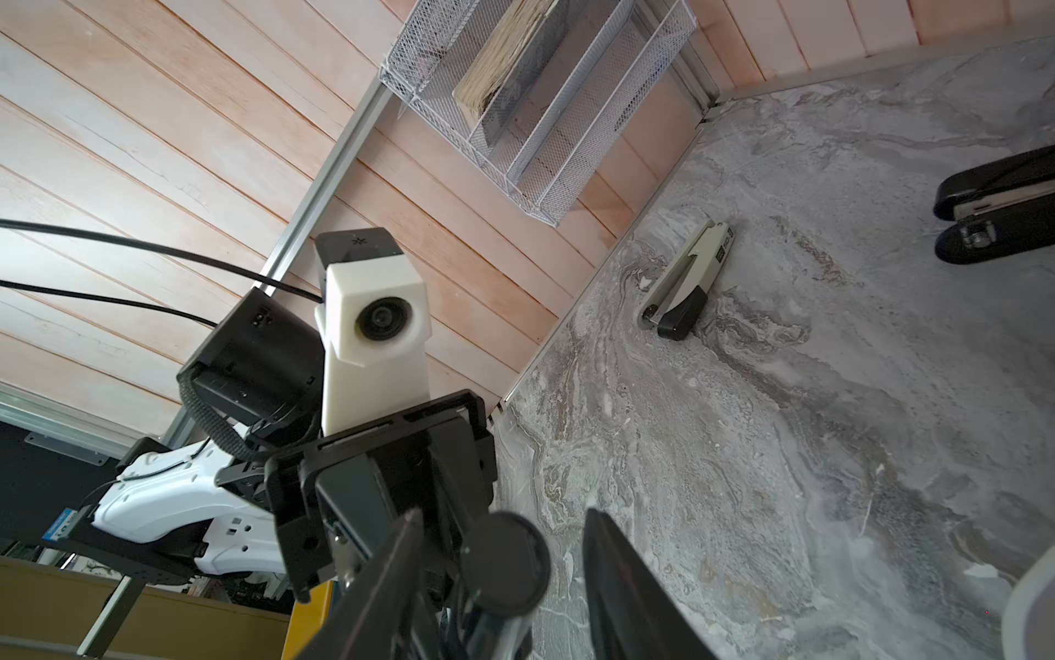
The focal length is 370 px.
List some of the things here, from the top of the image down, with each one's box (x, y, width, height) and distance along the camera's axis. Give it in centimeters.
1. yellow object: [452, 0, 107, 130]; 43.5 cm
2. grey and black stapler: [637, 221, 97, 119]; 43.5 cm

